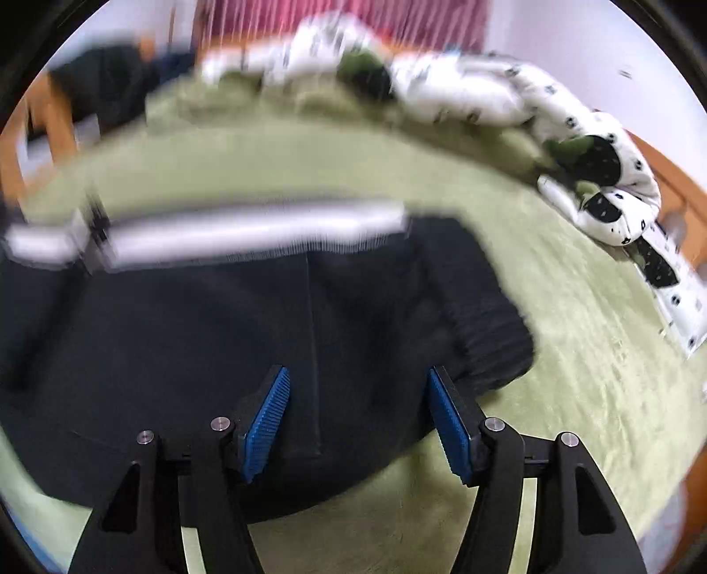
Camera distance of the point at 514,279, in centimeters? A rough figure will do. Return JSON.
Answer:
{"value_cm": 26}
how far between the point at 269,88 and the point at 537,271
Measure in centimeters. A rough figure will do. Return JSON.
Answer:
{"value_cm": 71}
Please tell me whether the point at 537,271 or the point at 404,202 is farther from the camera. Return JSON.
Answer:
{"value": "point at 404,202"}
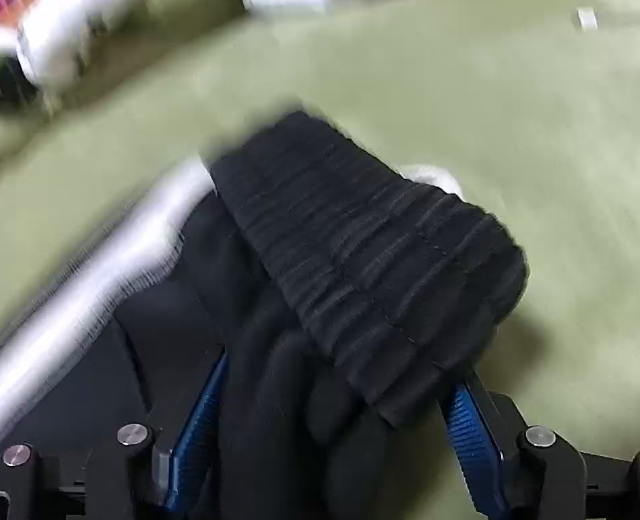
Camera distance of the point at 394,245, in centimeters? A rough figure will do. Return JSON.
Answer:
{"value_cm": 11}
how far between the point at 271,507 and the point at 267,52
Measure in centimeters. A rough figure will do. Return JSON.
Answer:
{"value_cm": 41}
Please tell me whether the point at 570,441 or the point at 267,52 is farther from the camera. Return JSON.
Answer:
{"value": "point at 267,52"}
